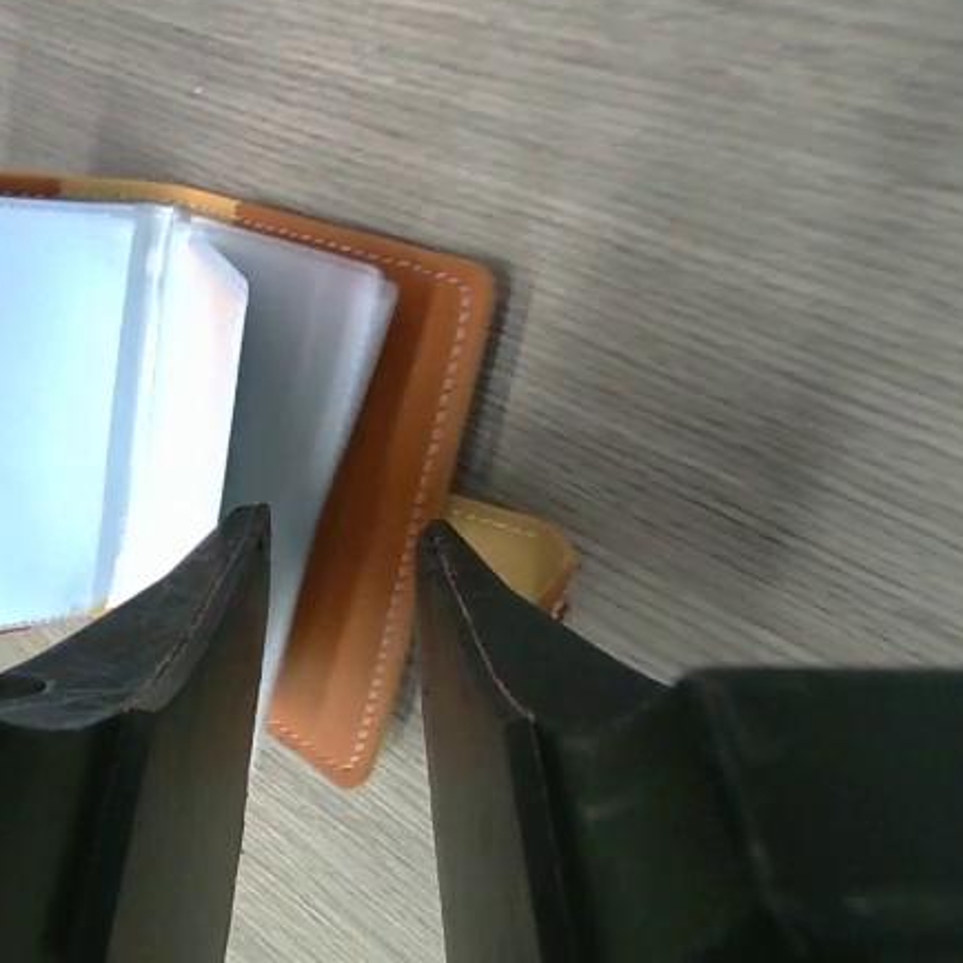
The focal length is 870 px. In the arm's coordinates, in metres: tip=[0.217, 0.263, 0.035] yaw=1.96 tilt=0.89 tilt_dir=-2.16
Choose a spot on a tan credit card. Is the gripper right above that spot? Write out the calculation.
Tan credit card: pixel (524, 553)
Where the gripper would land: (366, 522)
Gap right in the image ~ 0.028 m
Gap up in the image ~ -0.003 m
Image right, in the arm's axes = (cos(yaw), sin(yaw)) = (cos(1.96), sin(1.96)) = (-0.379, 0.925)
Image up, in the arm's axes = (-sin(yaw), cos(yaw)) = (-0.925, -0.379)
Move = gap right * image right + gap up * image up = 0.028 * (-0.379, 0.925) + (-0.003) * (-0.925, -0.379) = (-0.008, 0.027) m
New position = tip + move = (0.217, 0.263) + (-0.008, 0.027) = (0.209, 0.290) m
Distance to move = sqrt((-0.008)**2 + 0.027**2) = 0.028 m
Lined up (within 0.02 m)? 0.028 >= 0.02, so no
